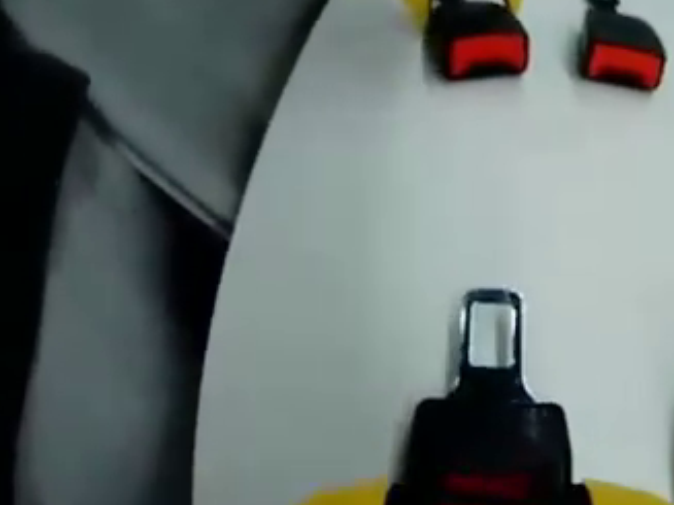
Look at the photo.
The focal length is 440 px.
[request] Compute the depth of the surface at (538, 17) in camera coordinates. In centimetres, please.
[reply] Close to 27.2 centimetres.
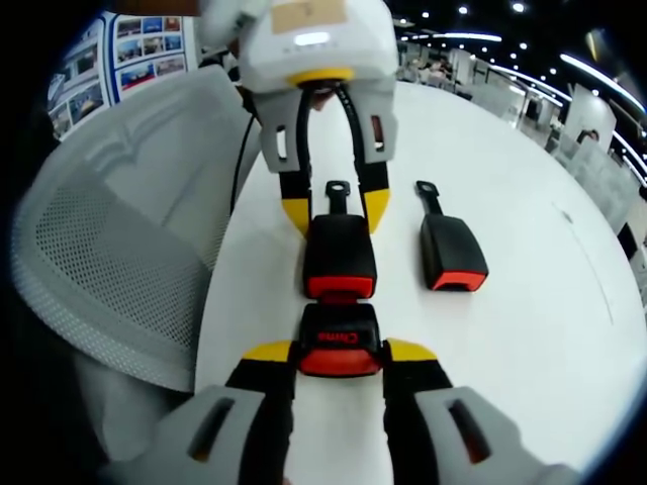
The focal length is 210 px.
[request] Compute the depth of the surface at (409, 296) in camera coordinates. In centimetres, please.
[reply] Close to 16.2 centimetres.
